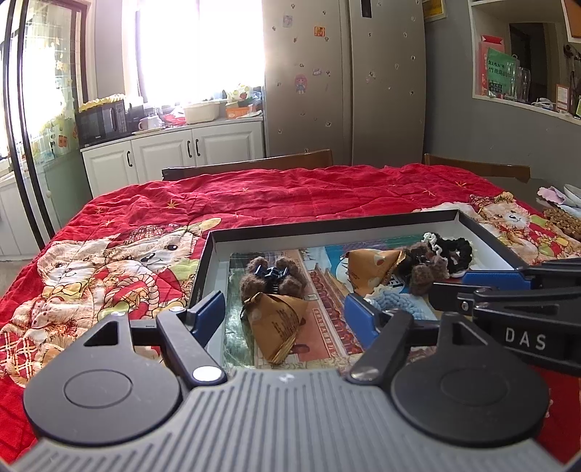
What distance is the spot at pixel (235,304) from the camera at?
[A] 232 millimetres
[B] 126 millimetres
A
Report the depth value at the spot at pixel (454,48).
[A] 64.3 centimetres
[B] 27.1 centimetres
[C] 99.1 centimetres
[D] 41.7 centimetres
C
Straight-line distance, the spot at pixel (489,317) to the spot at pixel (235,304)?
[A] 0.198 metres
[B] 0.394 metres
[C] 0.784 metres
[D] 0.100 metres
A
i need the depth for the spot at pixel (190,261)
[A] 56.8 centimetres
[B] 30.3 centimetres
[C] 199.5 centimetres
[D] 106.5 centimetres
B
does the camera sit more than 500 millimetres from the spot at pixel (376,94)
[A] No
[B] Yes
B
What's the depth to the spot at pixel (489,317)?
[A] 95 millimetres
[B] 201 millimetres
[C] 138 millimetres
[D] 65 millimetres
A
